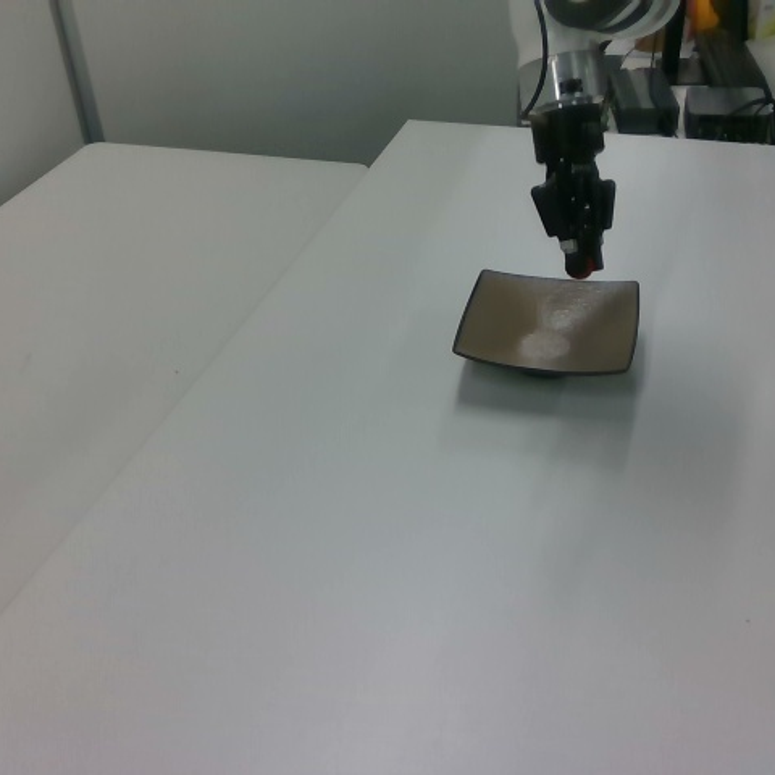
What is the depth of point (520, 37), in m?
1.07
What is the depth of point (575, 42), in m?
1.04
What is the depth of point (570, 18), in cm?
95.0
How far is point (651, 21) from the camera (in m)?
1.00
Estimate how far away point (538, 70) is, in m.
1.05
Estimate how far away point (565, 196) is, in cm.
106.8
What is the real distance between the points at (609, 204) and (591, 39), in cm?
18.2
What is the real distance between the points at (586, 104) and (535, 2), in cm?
11.9
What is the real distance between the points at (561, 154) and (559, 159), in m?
0.005
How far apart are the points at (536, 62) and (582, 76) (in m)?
0.05
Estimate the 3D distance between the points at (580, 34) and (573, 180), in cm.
15.0
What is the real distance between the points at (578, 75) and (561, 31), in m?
0.05
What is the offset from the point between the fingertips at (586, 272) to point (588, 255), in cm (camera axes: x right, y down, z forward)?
0.5, -2.0, 1.3
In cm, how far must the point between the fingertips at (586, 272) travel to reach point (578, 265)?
2.7
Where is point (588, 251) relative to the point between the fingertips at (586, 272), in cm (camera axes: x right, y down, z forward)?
0.5, -2.5, 1.2
